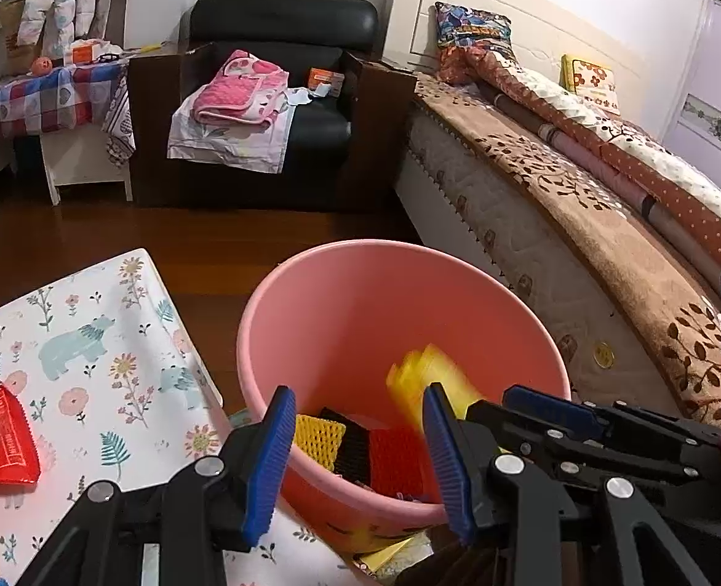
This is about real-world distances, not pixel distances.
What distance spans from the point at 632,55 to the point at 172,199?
8.555 ft

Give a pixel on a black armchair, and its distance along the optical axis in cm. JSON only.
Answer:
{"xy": [279, 85], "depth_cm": 112.2}

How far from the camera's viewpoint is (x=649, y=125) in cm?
185.0

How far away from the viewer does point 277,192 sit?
120.8 centimetres

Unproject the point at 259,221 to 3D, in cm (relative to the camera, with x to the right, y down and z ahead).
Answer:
(-33.4, -23.5, 121.1)

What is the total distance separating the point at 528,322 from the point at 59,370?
1.141ft

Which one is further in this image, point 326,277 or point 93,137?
point 93,137

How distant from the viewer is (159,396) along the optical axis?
0.661ft

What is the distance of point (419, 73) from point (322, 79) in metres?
0.42

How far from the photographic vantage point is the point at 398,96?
1.06 meters

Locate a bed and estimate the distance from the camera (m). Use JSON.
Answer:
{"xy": [581, 226], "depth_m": 0.529}

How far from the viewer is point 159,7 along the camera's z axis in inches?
44.35

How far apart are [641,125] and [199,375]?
281.5cm

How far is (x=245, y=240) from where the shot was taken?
3.706 feet

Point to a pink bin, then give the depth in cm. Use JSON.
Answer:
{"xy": [304, 276], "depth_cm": 27.8}

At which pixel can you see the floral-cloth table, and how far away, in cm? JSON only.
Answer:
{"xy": [119, 363], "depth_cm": 21.4}

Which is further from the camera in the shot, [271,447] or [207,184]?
[207,184]

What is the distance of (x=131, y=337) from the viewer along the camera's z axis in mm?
227

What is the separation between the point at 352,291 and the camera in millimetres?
324

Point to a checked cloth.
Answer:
(8, 103)

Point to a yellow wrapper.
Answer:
(427,375)

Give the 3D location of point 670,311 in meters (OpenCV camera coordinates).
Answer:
(0.421, 0.022, 0.387)

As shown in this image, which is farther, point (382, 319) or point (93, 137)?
point (93, 137)
